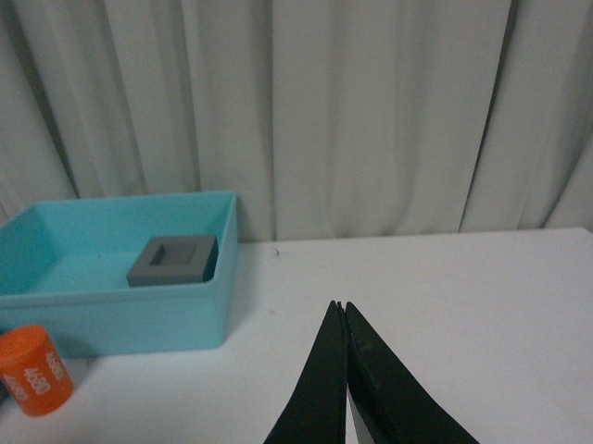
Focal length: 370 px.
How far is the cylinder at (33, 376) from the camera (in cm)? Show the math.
Physical size ≈ 9.0 cm
Edge pixels: (11, 331), (51, 411)
Size in the image = √((51 - 11)² + (411 - 331)²) = 89 px
Distance = focal length · physical size / size in the image = 370 · 9.0 / 89 = 37.4 cm
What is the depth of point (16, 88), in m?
0.489
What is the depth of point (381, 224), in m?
0.638
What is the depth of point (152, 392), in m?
0.387
